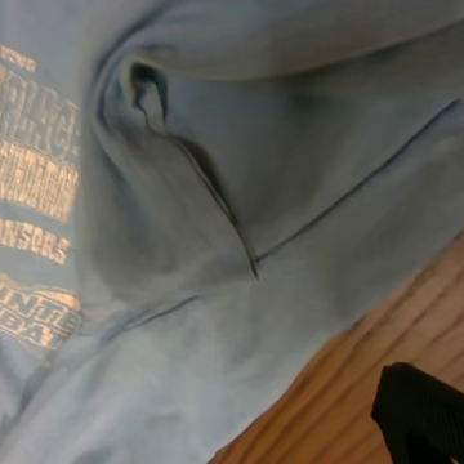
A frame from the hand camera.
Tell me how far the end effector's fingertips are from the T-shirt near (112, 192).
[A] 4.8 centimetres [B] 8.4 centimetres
B
